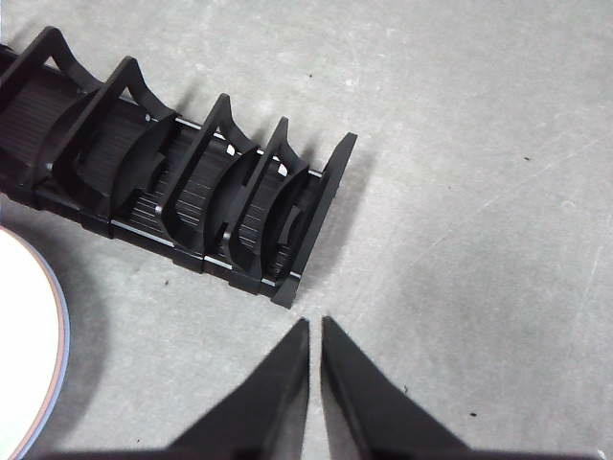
<question>Pick the nearer of the surface at (96, 134) and the surface at (293, 396).</question>
<answer>The surface at (293, 396) is closer to the camera.</answer>
<question>Which is further off, the surface at (31, 351) or the surface at (428, 29)?</question>
<answer>The surface at (428, 29) is further away.</answer>
<question>I'd like the distance from the camera to the surface at (301, 24). I need it in millimetres.</question>
<answer>I'd say 451 millimetres.</answer>
<question>Estimate how far from the lens the surface at (163, 101) is. I need it in millimetres.</question>
<answer>Close to 390 millimetres.</answer>
<question>i need the depth for the surface at (515, 369)
I need it in millimetres.</question>
<answer>Roughly 337 millimetres.</answer>
<question>Taking depth into account, what's the distance between the surface at (293, 396) and the surface at (301, 24) in millimetres?</question>
<answer>Estimated: 439 millimetres.</answer>
